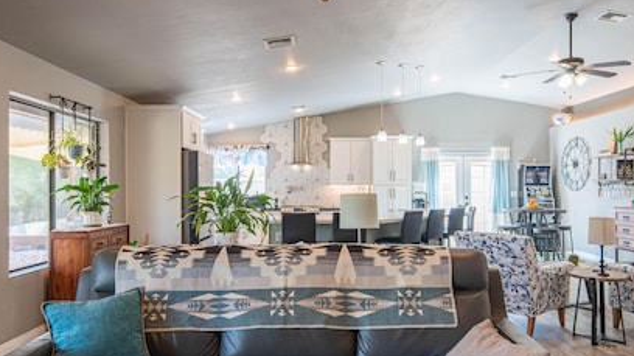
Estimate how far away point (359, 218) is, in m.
3.939
